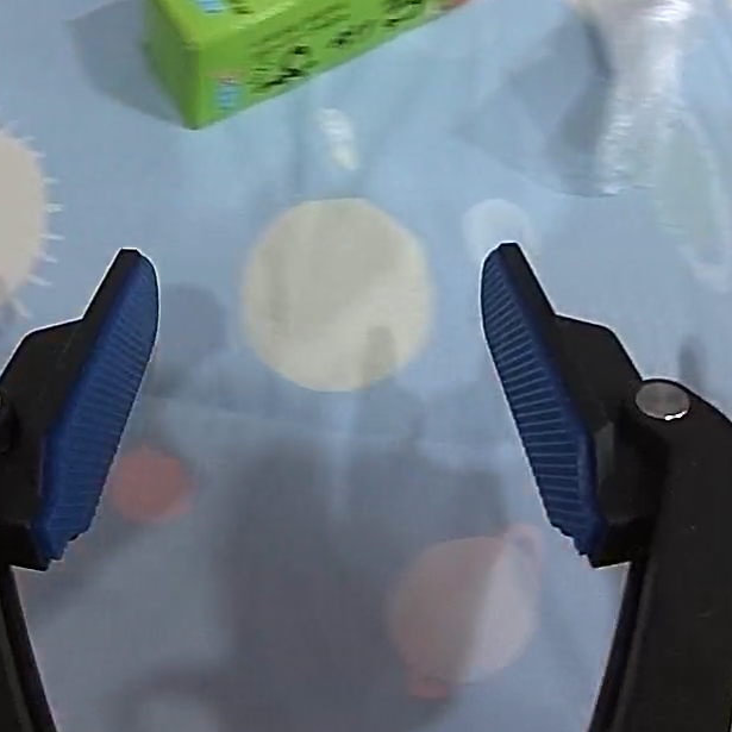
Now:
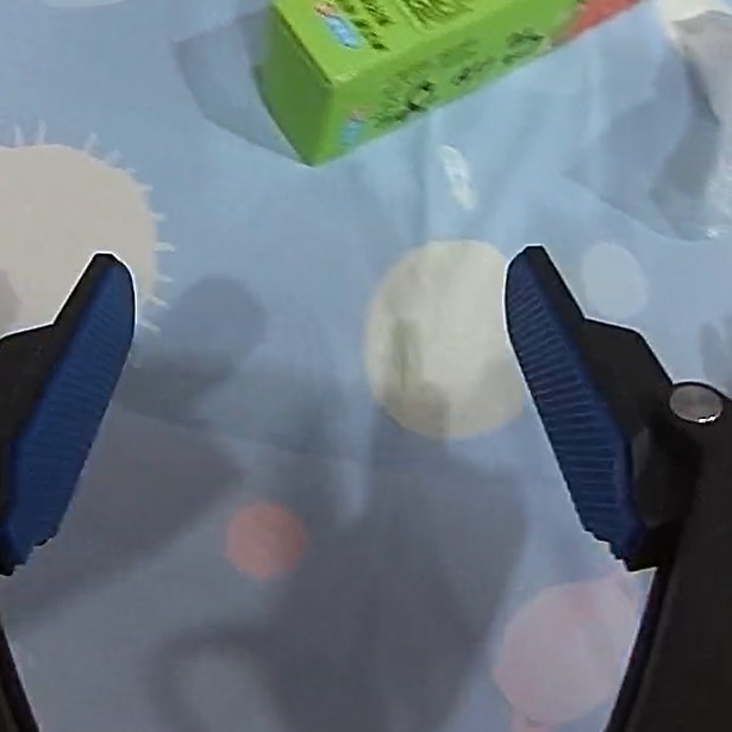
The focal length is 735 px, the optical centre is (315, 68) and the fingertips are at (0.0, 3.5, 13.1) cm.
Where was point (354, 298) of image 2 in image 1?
[233, 254]
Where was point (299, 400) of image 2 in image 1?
[181, 354]
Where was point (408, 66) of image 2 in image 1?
[276, 30]
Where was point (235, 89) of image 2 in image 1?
[122, 62]
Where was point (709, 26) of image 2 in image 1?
out of view
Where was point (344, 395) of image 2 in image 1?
[225, 349]
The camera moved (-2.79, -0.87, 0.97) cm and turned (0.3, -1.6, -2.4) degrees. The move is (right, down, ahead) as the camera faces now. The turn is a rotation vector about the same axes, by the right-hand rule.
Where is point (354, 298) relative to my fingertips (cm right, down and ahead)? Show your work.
In image 1: (233, 254)
Lens distortion: small
Without the rotation = (233, 254) rotated by (-0.3, 1.6, 2.4) degrees = (246, 254)
Disparity in x = 246 - 354 = -108 px
Pixels from centre = 246 - 315 = -69 px
Depth = (focal length * move right - pixels from centre * move ahead) / disparity = (735 * (-2.79) - (-69) * 0.97) / (-108) = (-2050.65 - (-66.93)) / (-108) = -1983.72 / (-108) = 18.4 cm
Right of the camera ~ 1.0 cm
Down from the camera ~ 5.9 cm
From the fingertips = (right, down, depth) - fingertips = (1.0, 5.9, 18.4) - (0.0, 3.5, 13.1) = (1.0, 2.4, 5.3) cm
Is that point where the fingertips would close? no
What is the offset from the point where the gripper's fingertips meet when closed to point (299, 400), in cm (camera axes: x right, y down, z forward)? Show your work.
In image 1: (181, 354)
Lens distortion: too large to triangulate
Depth by eye ~ 16.1 cm
Right of the camera ~ -0.4 cm
Down from the camera ~ 7.8 cm
From the fingertips = (right, down, depth) - fingertips = (-0.4, 7.8, 16.1) - (0.0, 3.5, 13.1) = (-0.4, 4.3, 3.0) cm
Is that point where the fingertips would close? no
